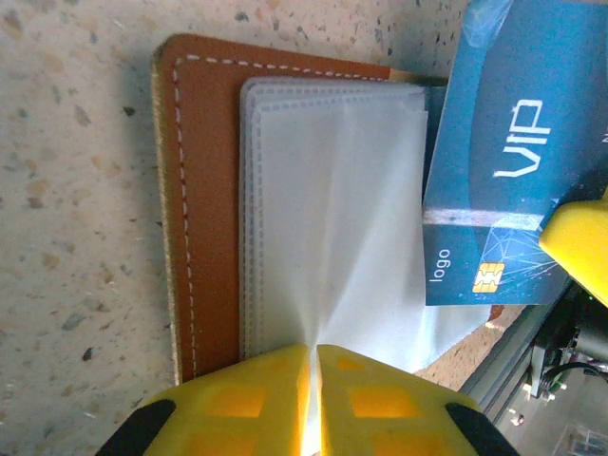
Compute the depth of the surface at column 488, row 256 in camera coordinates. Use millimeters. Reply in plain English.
In camera coordinates, the surface at column 488, row 256 has a depth of 112 millimeters.
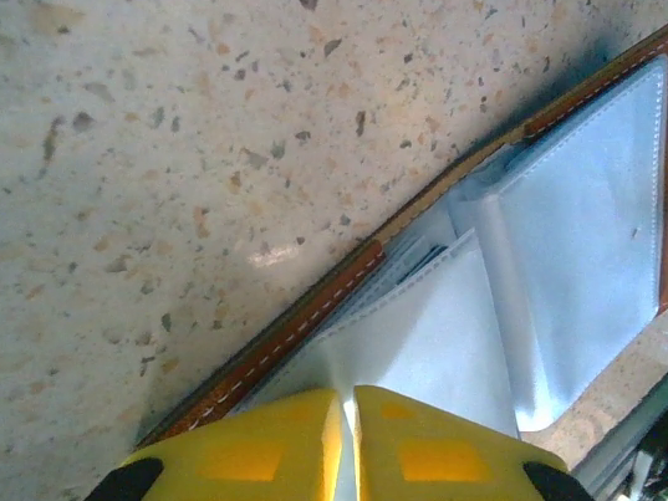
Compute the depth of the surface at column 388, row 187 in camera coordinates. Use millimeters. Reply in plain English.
In camera coordinates, the surface at column 388, row 187 has a depth of 94 millimeters.
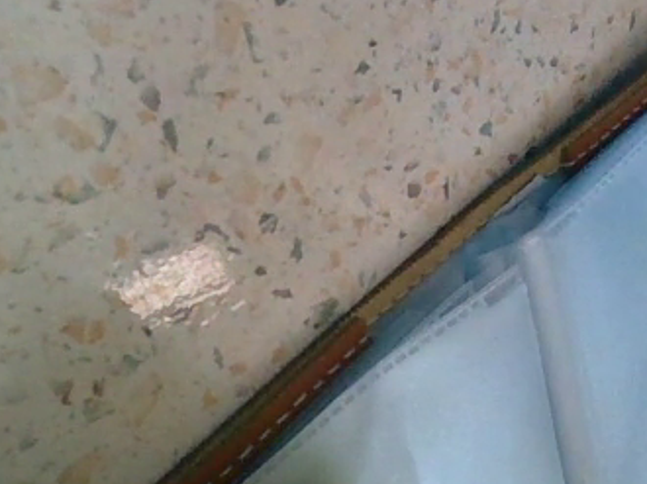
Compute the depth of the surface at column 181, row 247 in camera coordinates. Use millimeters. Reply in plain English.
In camera coordinates, the surface at column 181, row 247 has a depth of 79 millimeters.
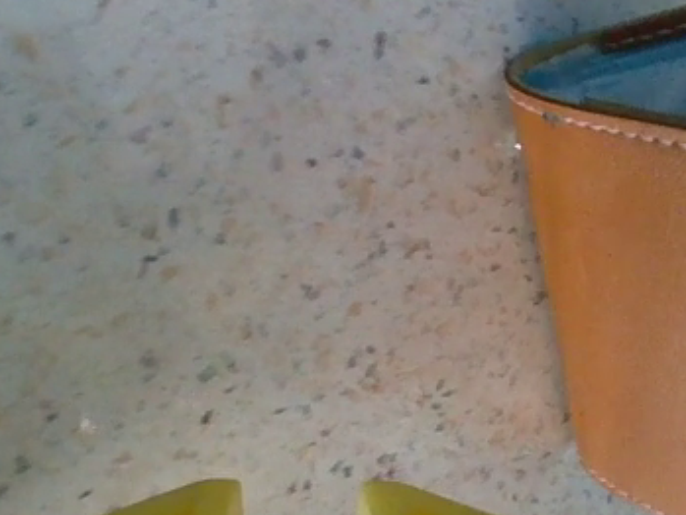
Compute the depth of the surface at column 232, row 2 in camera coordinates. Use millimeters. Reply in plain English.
In camera coordinates, the surface at column 232, row 2 has a depth of 103 millimeters.
